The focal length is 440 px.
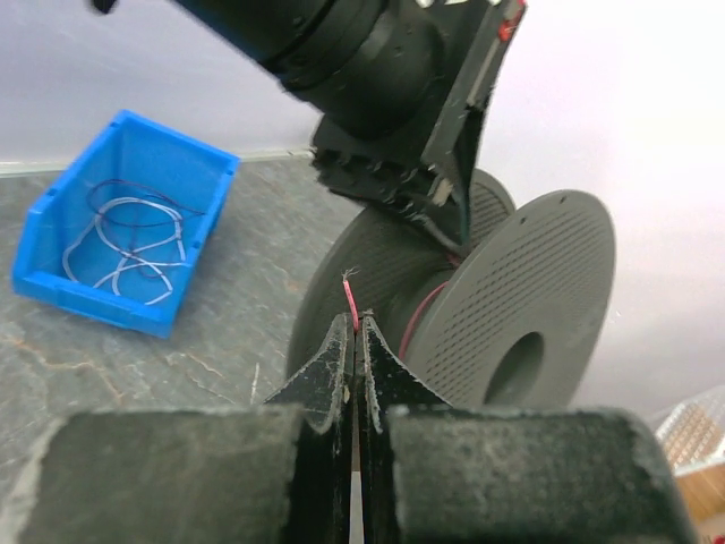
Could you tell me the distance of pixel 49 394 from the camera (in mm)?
417

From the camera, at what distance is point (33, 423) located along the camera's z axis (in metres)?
0.399

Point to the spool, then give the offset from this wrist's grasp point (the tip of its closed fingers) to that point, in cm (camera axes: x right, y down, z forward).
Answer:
(555, 272), offset (9.7, -1.8, 6.5)

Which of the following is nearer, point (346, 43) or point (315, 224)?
point (346, 43)

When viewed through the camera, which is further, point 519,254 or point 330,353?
point 519,254

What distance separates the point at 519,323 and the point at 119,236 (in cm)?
51.6

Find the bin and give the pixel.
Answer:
[69,272]

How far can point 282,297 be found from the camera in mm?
617

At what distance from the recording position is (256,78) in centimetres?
73.2

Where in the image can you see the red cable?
(351, 297)

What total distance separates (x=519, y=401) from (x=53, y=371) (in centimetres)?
43.3

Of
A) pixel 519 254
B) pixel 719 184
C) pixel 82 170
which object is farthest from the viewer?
pixel 719 184

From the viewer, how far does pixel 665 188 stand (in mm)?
547

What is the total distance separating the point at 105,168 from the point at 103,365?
238 millimetres

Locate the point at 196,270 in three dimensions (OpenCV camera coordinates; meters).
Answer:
(-0.215, -0.003, 0.580)

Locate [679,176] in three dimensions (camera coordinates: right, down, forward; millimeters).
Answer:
(389, -118, 535)

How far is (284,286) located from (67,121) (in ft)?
1.233

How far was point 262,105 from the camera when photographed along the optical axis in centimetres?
78.5

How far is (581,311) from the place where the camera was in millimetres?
252

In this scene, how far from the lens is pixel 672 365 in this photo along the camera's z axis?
58.3 cm
